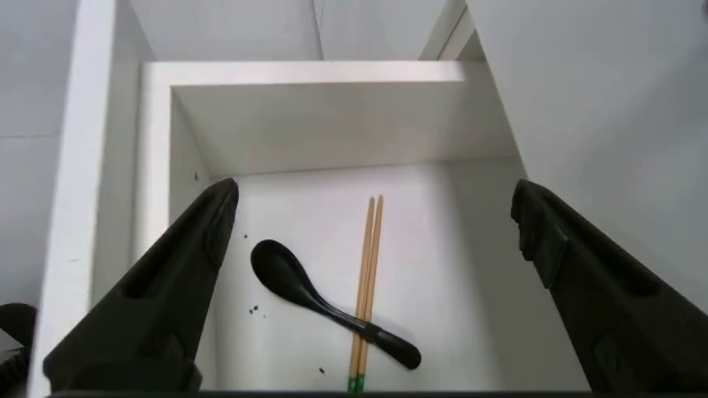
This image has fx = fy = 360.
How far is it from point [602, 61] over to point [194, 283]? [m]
0.171
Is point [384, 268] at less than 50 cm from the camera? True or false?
True
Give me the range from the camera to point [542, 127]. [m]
0.178
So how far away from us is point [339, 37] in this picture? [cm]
61.3
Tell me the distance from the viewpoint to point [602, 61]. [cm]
14.4
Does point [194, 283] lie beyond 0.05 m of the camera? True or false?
True
